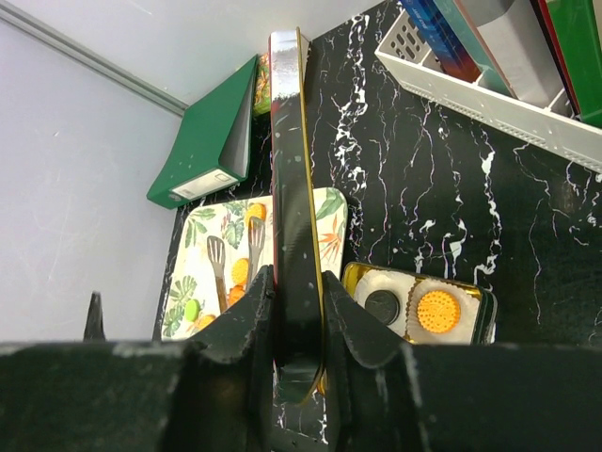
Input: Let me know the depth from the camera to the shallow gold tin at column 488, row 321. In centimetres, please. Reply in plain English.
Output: About 37.6 centimeters.
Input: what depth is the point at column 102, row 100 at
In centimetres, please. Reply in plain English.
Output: 85.1 centimeters or so.
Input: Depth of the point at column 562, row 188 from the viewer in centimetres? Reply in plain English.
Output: Estimated at 38.2 centimeters.
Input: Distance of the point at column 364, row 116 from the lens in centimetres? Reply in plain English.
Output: It's about 58.8 centimeters away.
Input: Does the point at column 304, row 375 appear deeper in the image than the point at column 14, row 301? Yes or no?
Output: no
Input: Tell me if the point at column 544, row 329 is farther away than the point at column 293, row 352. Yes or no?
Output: yes
